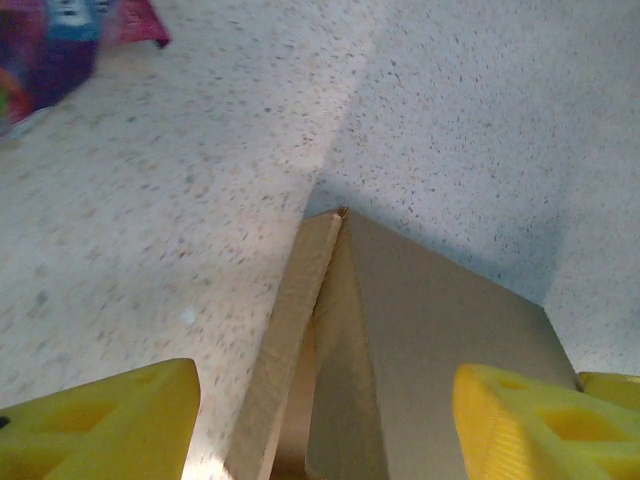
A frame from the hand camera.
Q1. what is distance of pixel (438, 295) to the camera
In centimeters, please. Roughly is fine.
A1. 21 centimeters

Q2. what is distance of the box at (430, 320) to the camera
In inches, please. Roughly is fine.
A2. 7 inches

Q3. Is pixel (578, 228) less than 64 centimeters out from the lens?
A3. yes

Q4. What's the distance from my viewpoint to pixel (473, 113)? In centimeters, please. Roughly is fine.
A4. 32 centimeters

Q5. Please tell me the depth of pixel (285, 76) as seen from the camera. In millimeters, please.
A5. 234 millimeters

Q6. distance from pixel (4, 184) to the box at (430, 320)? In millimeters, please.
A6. 200 millimeters

